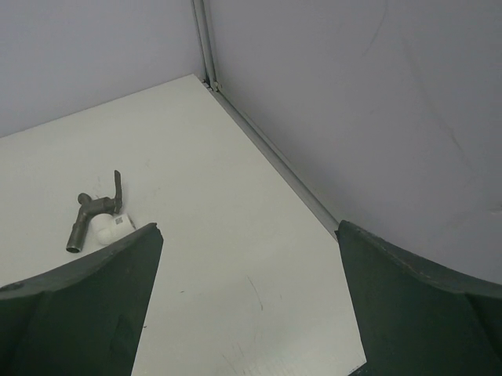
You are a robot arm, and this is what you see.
Project the fingertip-to-white elbow fitting at (x=110, y=229) vector onto the approach axis: how long is it?
Options: 6.0 inches | 18.8 inches | 3.4 inches | 10.6 inches
Answer:
6.0 inches
left or right for the dark grey faucet at (x=91, y=207)
Options: right | left
Answer:
left
right shift needed to reach the white elbow fitting at (x=110, y=229)?
Options: No | Yes
Answer:
No
